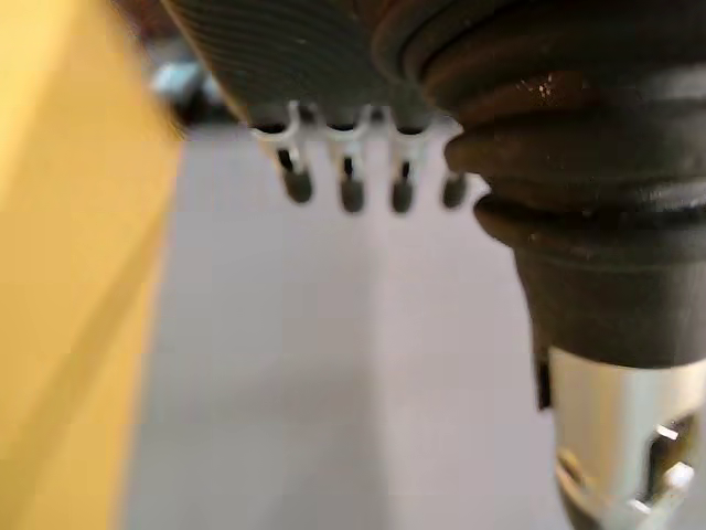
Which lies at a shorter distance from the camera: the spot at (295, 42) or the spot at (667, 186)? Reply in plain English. Looking at the spot at (295, 42) and the spot at (667, 186), what sits nearer the lens is the spot at (667, 186).
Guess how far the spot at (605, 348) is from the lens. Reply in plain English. The range from the camera to the spot at (605, 348) is 3.5 inches.
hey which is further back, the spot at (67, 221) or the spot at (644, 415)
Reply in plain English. For the spot at (67, 221) versus the spot at (644, 415), the deeper object is the spot at (67, 221).
